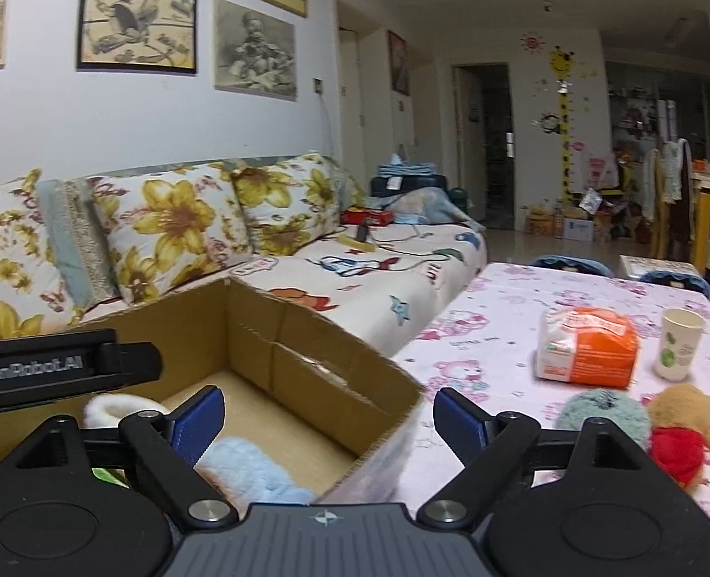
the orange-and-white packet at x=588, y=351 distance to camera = 39.5cm
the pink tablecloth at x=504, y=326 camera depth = 58.9cm
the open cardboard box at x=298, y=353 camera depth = 32.4cm
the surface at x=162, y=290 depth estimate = 97.3cm
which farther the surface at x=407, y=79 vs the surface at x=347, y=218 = The surface at x=407, y=79
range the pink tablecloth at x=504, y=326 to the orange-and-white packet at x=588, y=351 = 19.8cm
